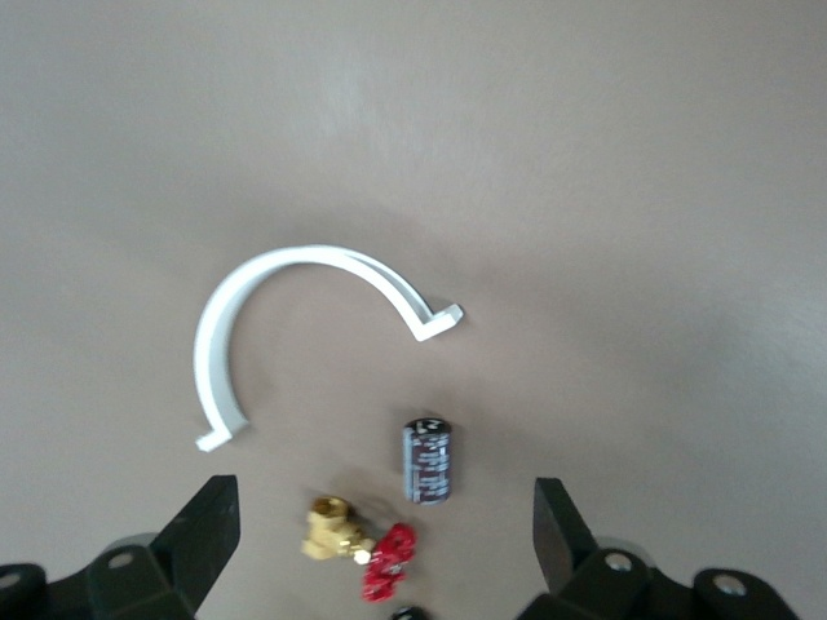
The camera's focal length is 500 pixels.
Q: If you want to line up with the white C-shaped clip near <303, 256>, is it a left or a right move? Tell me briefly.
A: To reach the white C-shaped clip near <303, 256>, the hand has to go left.
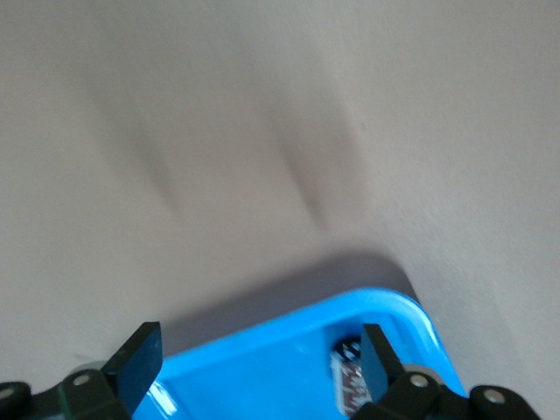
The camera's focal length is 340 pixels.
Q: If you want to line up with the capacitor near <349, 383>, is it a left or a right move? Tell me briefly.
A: To reach the capacitor near <349, 383>, the hand has to go right.
